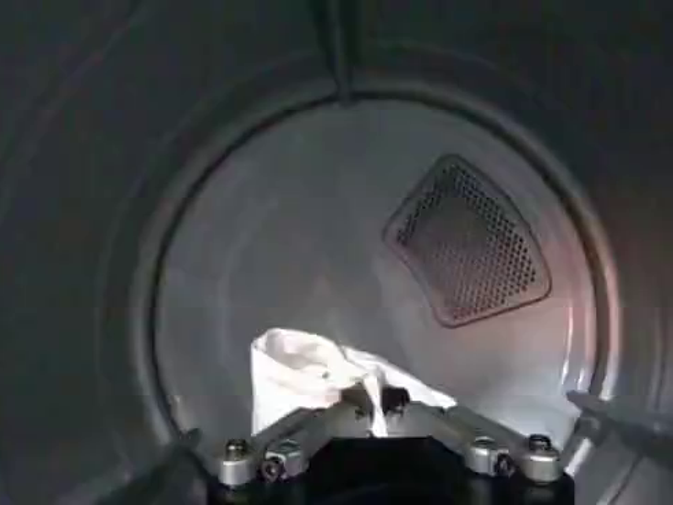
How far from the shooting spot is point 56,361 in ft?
1.613

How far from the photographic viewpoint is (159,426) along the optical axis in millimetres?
594

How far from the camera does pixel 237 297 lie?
0.658m

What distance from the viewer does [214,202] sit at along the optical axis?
65.7cm

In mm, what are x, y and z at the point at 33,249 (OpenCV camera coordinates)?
(-305, -3, 458)

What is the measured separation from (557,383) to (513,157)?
0.309 metres

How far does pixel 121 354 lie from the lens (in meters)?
0.581

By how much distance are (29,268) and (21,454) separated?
0.594ft

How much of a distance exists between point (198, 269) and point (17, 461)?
0.987ft

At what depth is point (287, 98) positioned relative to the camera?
63.4 centimetres

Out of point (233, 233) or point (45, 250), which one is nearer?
point (45, 250)

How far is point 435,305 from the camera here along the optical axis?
25.01 inches

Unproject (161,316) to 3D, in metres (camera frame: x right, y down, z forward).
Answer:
(-0.245, 0.089, 0.635)

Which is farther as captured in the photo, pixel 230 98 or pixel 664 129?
pixel 230 98

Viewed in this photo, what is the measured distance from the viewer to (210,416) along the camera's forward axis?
625 millimetres

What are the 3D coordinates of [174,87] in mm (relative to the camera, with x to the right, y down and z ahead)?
(-185, -189, 521)

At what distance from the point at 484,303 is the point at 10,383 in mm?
556

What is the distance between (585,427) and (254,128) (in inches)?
23.28

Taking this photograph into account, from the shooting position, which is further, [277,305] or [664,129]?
[277,305]

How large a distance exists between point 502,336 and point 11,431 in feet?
1.871

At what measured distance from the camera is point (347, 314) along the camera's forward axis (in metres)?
0.649
